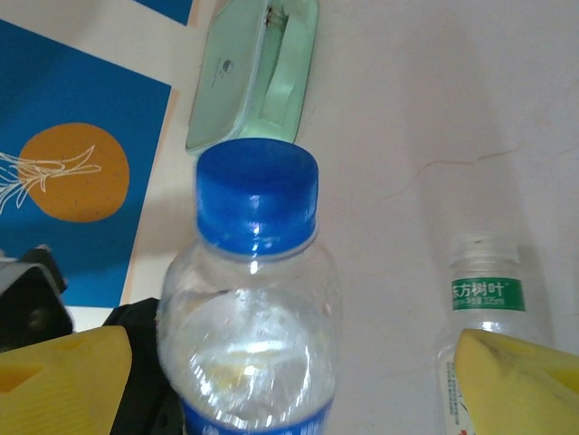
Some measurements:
**Question:** quick one: does the green label move right or left to get to the blue cap near <262, 219>?
**Answer:** left

**Question:** From the blue-capped bottle, which vertical direction in the image leads to the blue cap near <262, 219>? Say up or down.
**Answer:** up

**Question:** Vertically in the frame, which direction is the green label from the blue cap near <262, 219>: down or up?
**Answer:** down

**Question:** Which way must the blue-capped bottle move to reach the green label, left or right?
**Answer:** right

**Question:** Will the fingertips go beyond the green label if the gripper is pushed forward 1.9 in? (Y/N)
**Answer:** N

**Question:** Depth from the camera, the blue-capped bottle as reference: is the green label closer or farther?
**Answer:** farther

**Question:** Which is it for the green label to reach the blue cap near <262, 219>: farther from the camera, or closer to it?
**Answer:** closer

